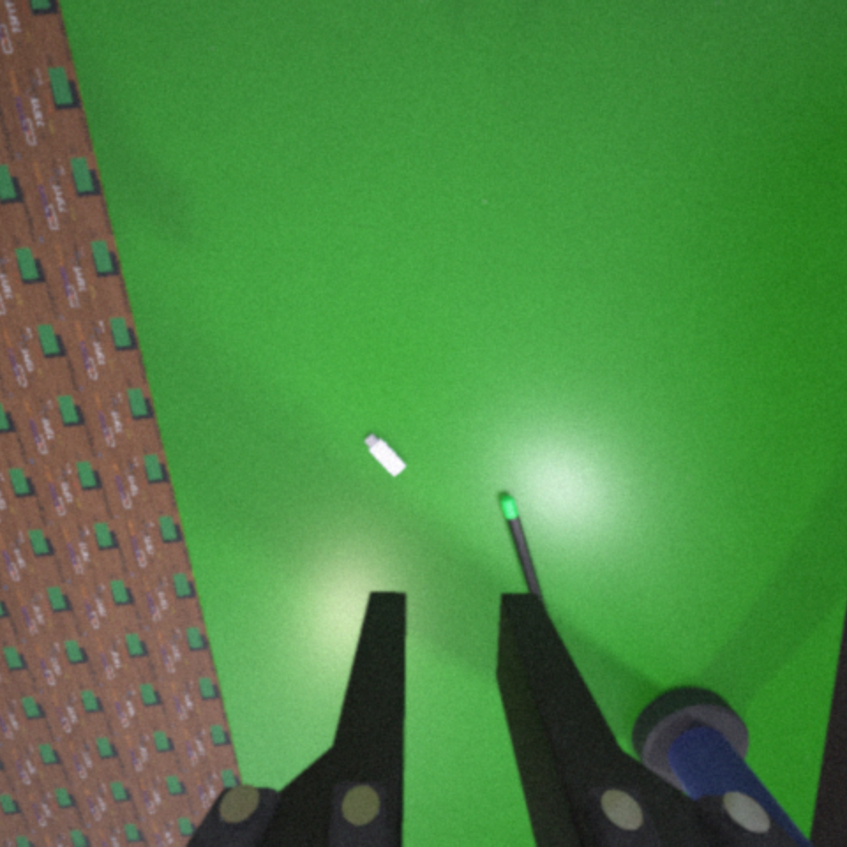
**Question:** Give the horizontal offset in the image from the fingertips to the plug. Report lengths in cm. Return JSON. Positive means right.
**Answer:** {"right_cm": -2.8}

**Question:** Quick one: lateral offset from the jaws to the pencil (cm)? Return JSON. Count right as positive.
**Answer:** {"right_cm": 7.1}

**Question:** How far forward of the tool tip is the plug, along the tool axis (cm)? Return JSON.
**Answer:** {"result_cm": 20.2}

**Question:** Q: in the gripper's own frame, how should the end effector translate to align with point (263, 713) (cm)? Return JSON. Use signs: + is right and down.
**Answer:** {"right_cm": -13.0, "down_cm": 23.9}

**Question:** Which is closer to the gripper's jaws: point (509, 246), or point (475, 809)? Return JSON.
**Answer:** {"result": "point (509, 246)"}

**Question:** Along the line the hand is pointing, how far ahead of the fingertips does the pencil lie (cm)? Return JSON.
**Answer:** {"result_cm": 20.5}

